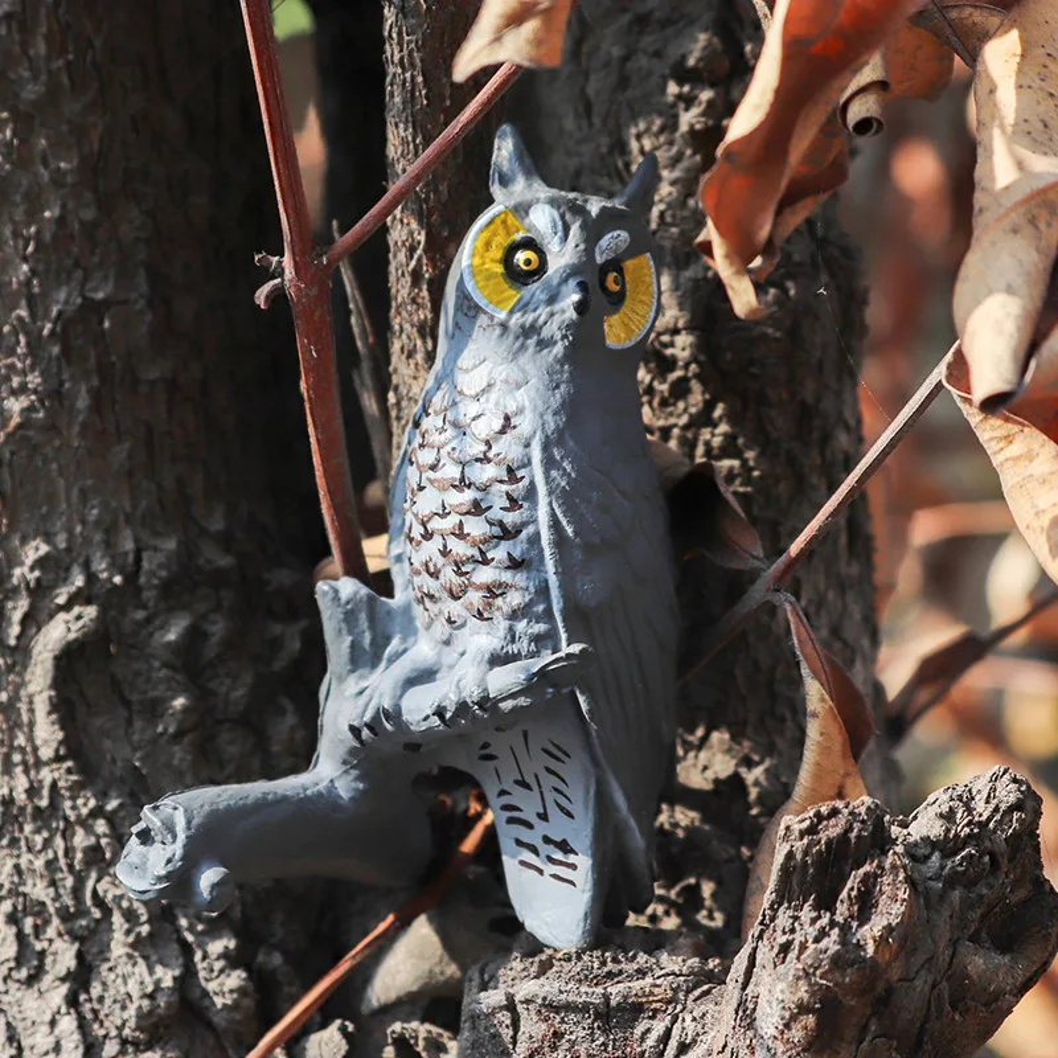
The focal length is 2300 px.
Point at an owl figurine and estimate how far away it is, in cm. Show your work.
Location: (495, 602)
Edges: (402, 880), (647, 159)
Apparent span = sqrt((647 - 402)^2 + (880 - 159)^2) = 761 px
Real span: about 18.4 cm
Depth = focal length * real span / apparent span = 2300 * 18.4 / 761 = 55.6 cm
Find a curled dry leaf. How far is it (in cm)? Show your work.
Location: (821, 749)
Edges: (745, 936), (837, 661)
Apparent span = sqrt((837 - 745)^2 + (936 - 661)^2) = 290 px
Real span: about 7.0 cm
Depth = focal length * real span / apparent span = 2300 * 7.0 / 290 = 55.5 cm
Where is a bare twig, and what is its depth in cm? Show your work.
Location: (817, 523)
Edges: (685, 679), (952, 348)
Apparent span = sqrt((952 - 685)^2 + (679 - 348)^2) = 425 px
Real span: about 10.2 cm
Depth = focal length * real span / apparent span = 2300 * 10.2 / 425 = 55.2 cm
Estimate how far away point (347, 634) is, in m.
0.575
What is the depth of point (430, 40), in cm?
57.8
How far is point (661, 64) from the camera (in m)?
0.645
